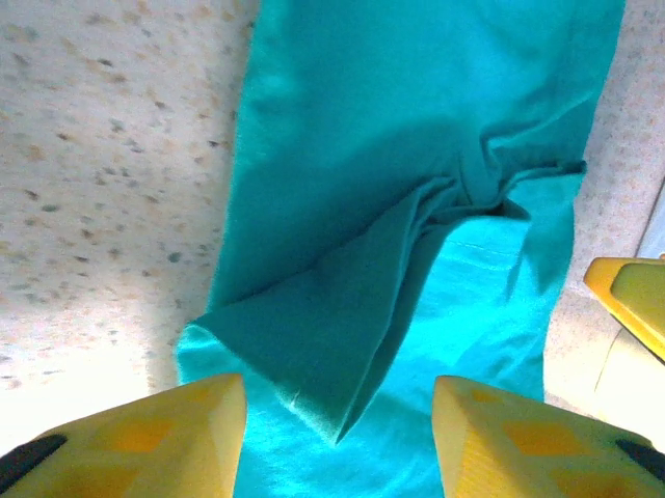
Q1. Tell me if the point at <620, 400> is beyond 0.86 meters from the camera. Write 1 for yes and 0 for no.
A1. 0

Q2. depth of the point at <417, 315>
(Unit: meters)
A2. It's 0.150 meters away.

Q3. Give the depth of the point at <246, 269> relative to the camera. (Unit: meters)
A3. That's 0.121 meters.

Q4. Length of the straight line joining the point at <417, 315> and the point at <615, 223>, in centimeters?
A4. roughly 26.5 centimeters

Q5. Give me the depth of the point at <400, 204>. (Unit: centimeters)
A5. Maybe 14.1 centimeters.

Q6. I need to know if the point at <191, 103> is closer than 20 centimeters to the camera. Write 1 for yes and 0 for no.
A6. 1

